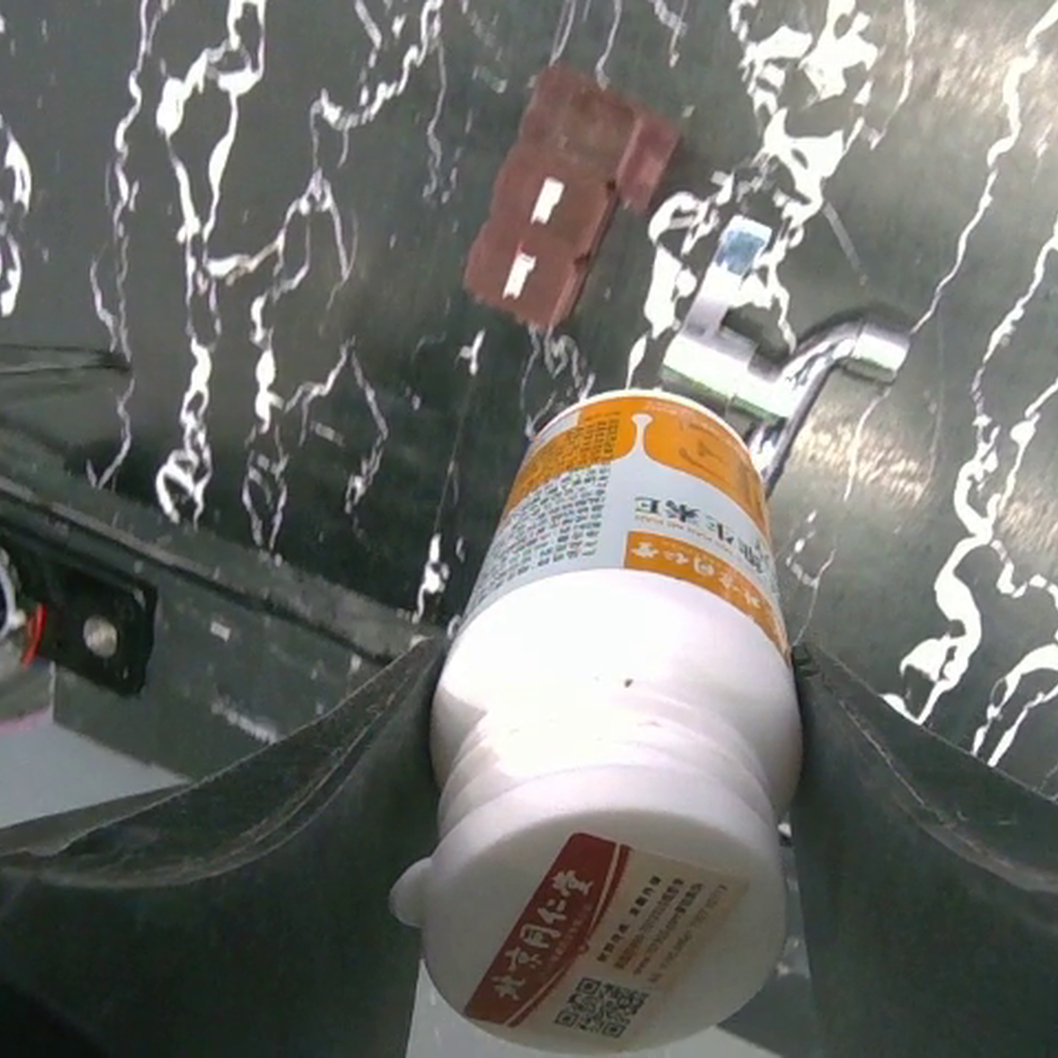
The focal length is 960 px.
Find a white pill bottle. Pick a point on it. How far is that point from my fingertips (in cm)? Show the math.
Where the fingertips would meet: pixel (617, 661), depth: about 14.9 cm
White pill bottle: pixel (591, 898), depth: about 10.4 cm
Ahead = object depth - fingertip depth = 10.4 - 14.9 = -4.5 cm
Right of the fingertips: about -0.2 cm
Down from the fingertips: about 2.0 cm
Distance = sqrt(ahead^2 + right^2 + down^2) = sqrt((-4.5)^2 + (-0.2)^2 + 2.0^2) = 4.9 cm
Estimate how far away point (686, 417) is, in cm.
17.3
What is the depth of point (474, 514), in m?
0.42
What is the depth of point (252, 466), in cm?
44.1
